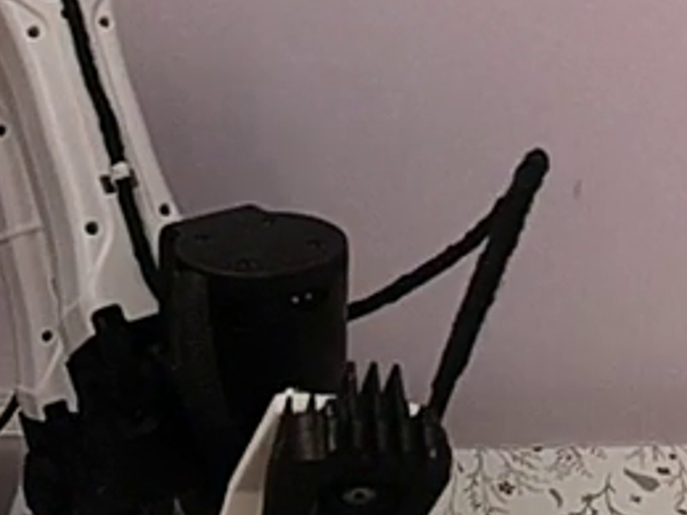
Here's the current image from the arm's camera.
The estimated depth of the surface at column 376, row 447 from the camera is 17.8 centimeters.
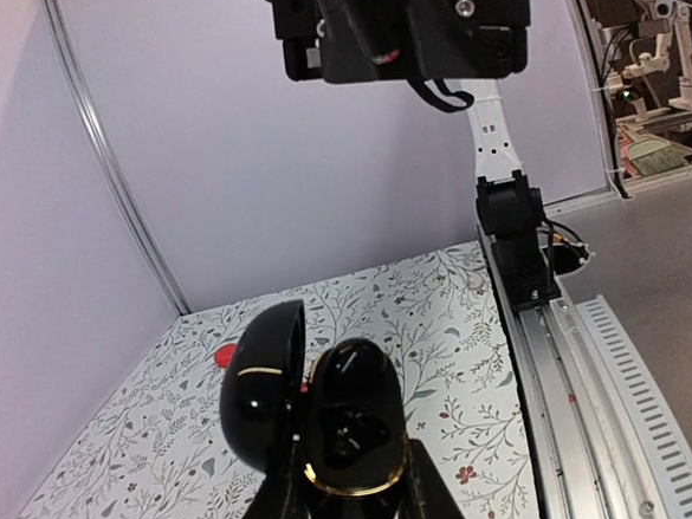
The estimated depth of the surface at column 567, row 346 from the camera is 38.6 centimeters.
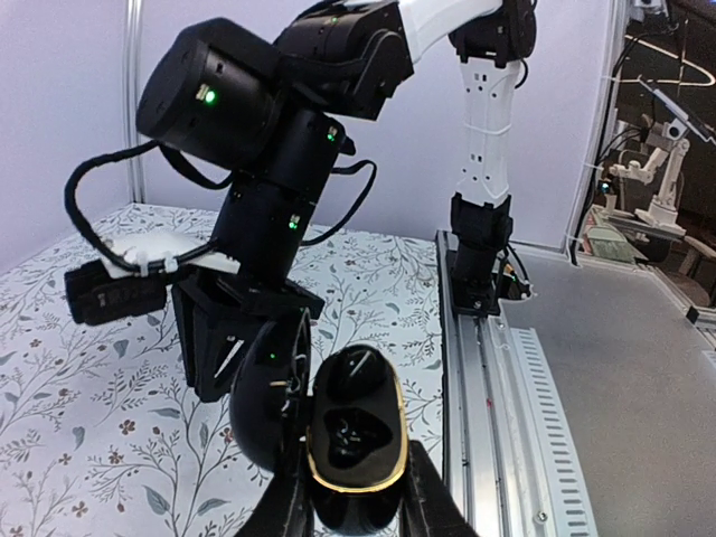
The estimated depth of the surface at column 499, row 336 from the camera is 45.7 centimeters.
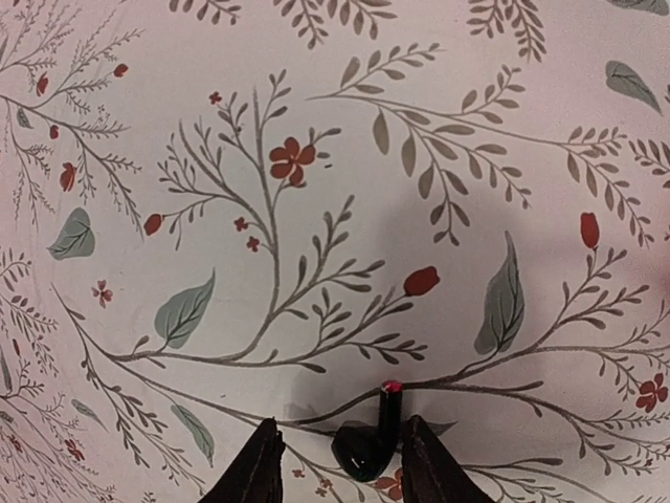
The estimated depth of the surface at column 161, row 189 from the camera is 10.4 centimeters.
